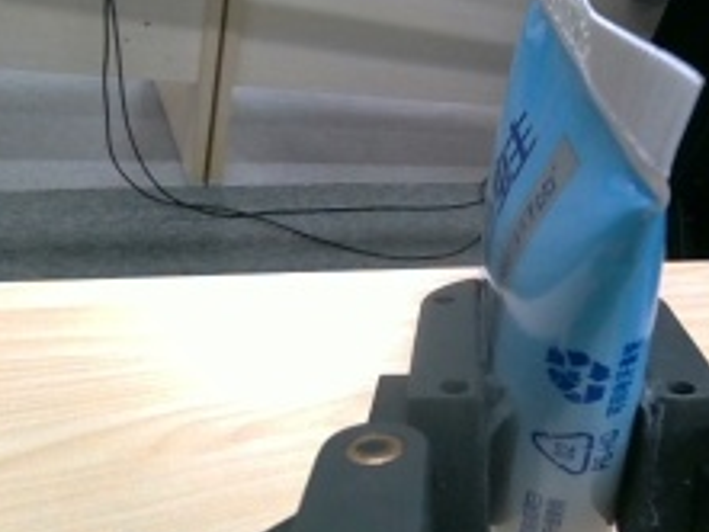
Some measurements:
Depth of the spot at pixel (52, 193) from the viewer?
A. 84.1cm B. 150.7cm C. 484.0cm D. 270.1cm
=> B.
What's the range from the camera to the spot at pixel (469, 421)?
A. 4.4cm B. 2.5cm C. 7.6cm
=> C.
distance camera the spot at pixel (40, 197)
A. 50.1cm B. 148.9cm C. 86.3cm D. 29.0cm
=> B.
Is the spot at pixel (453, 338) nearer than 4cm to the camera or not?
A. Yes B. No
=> B.
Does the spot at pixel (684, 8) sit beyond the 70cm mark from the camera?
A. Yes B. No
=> A.
